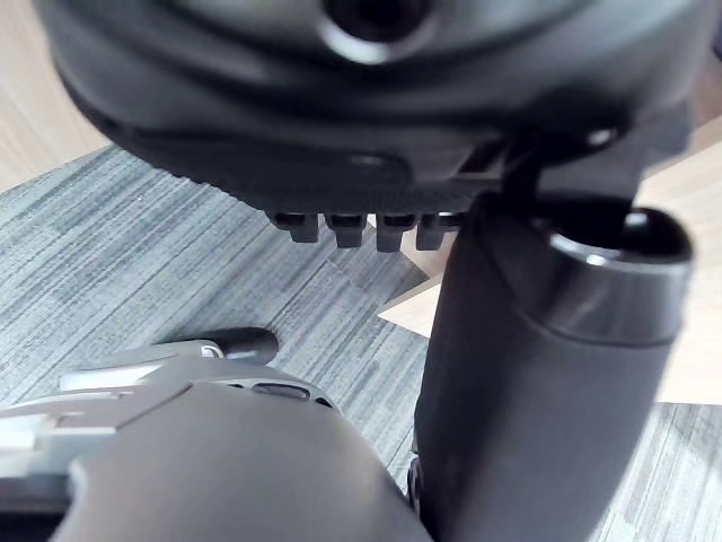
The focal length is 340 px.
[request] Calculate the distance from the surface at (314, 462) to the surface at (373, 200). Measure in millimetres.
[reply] Approximately 59 millimetres.
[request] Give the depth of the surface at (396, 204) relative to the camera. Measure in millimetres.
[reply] Roughly 76 millimetres.
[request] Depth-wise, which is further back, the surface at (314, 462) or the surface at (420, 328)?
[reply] The surface at (420, 328) is further.
